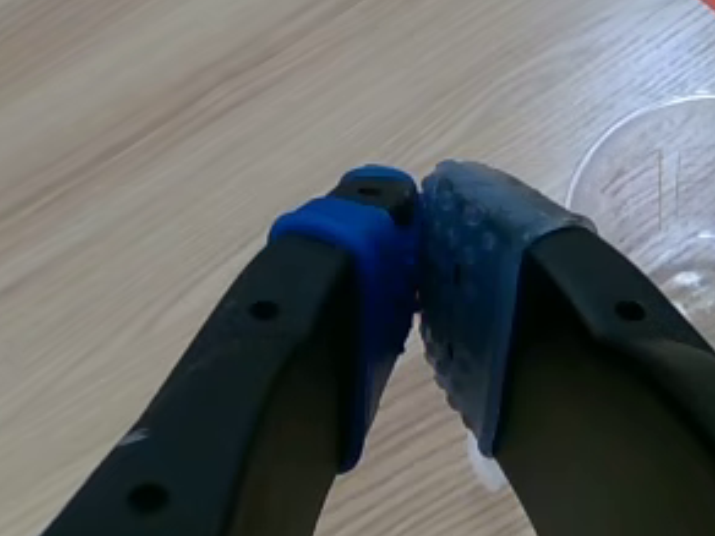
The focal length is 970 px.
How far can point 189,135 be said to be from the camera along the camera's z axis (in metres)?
0.457

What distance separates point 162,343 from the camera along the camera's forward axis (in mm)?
407

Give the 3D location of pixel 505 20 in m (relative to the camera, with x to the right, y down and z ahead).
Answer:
(0.069, -0.116, 0.442)

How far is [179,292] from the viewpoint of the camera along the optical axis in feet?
1.368

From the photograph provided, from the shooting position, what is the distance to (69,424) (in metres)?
0.401

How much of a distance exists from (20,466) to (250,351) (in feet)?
1.193

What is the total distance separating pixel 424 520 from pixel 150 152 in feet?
0.716

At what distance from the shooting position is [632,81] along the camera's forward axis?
41.0 centimetres

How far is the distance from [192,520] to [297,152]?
0.391 m

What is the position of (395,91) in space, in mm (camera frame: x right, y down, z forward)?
(17, -82, 439)

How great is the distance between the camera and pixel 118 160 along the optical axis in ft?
1.512

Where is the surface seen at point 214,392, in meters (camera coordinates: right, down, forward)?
(-0.009, 0.008, 0.061)

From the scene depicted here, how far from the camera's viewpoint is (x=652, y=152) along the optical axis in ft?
1.028

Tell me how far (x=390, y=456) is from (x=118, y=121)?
22.2 cm

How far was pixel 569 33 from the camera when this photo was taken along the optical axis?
16.95 inches

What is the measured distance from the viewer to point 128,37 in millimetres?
498

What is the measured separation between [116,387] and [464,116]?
0.619 feet
